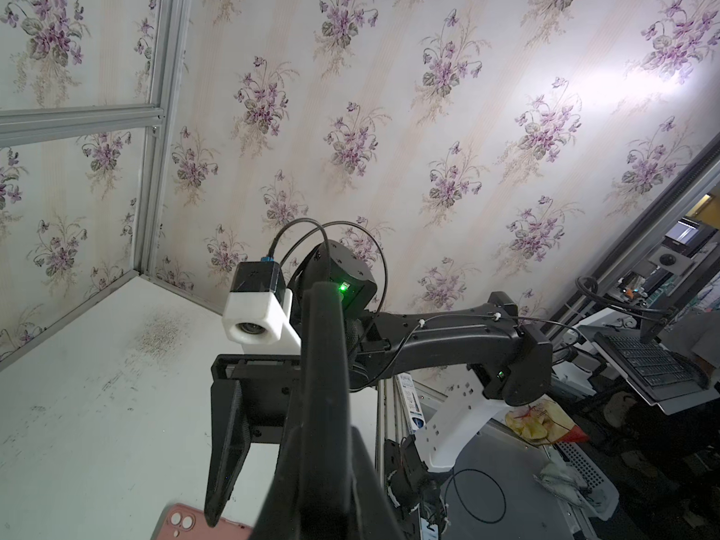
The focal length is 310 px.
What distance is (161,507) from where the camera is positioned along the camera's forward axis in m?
0.448

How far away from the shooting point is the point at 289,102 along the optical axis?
0.657 m

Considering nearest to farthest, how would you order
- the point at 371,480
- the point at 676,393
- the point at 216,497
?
the point at 371,480, the point at 216,497, the point at 676,393

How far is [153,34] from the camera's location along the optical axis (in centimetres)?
57.0

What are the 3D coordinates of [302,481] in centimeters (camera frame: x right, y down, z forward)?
(-1.2, 4.0, 6.3)

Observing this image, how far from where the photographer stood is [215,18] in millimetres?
593

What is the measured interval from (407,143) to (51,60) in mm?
629

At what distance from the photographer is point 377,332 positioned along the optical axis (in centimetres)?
38.5

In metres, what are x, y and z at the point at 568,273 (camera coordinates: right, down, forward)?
(0.479, 0.008, 0.783)

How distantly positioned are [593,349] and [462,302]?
30.6cm

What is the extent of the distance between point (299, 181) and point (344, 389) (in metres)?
0.709

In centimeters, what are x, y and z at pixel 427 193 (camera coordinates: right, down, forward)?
(15.0, -16.4, 73.0)

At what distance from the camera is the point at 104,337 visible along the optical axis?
23.60 inches

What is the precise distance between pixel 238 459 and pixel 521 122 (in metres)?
0.726

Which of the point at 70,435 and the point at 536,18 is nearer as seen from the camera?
the point at 70,435

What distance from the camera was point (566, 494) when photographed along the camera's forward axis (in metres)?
0.883

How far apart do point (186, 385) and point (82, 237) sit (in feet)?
1.220

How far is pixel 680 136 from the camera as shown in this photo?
25.61 inches

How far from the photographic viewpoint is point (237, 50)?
616mm

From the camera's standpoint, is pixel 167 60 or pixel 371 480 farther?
pixel 167 60

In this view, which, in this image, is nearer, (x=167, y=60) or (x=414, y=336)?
(x=414, y=336)

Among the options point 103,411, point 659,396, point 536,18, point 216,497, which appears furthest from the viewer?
point 659,396

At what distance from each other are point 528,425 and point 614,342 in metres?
0.346
